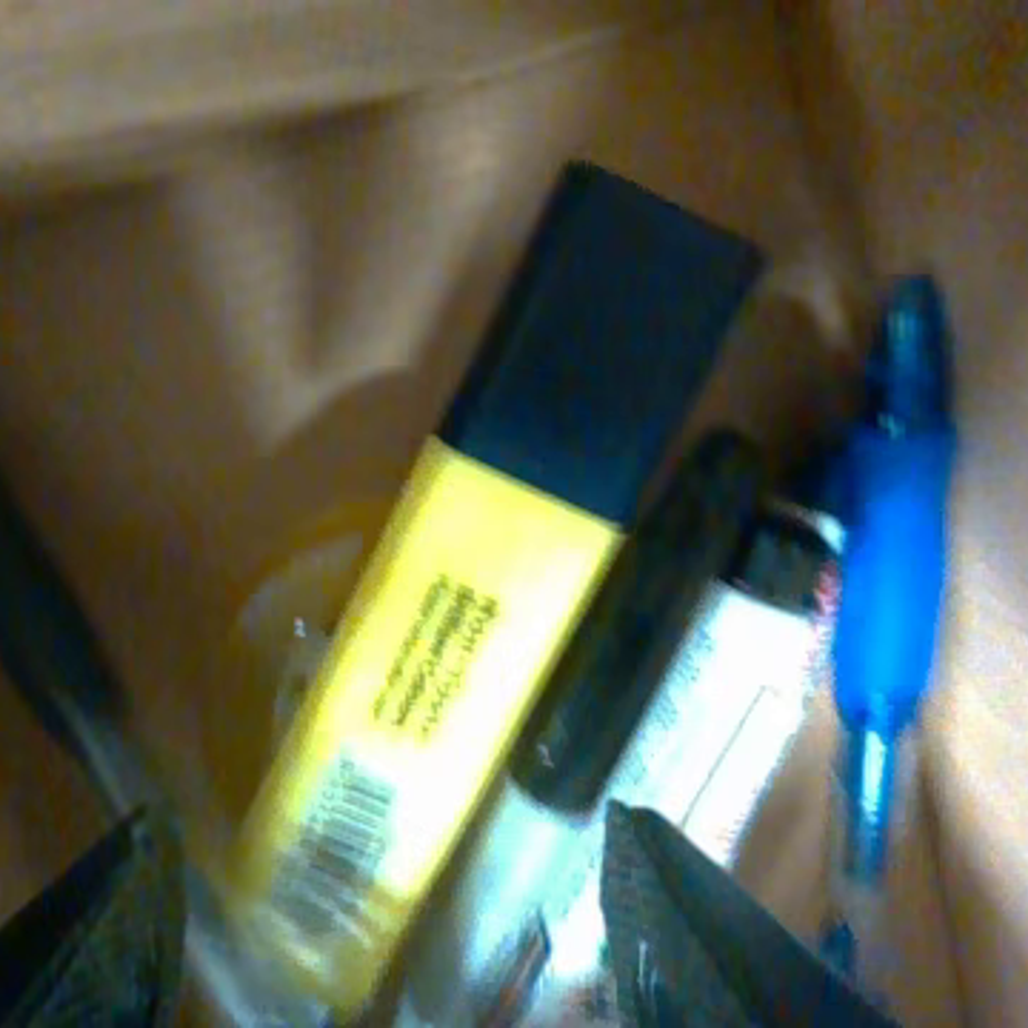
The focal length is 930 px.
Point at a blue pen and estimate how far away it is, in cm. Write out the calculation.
Pixel: (900, 446)
Edges: (835, 628), (935, 637)
Span in pixels = √((935 - 835)² + (637 - 628)²) = 100 px
True span ≈ 1.2 cm
Distance = focal length · true span / span in pixels = 930 · 1.2 / 100 = 11.2 cm
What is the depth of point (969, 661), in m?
0.12
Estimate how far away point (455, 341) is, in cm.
13.1
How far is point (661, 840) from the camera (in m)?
0.08
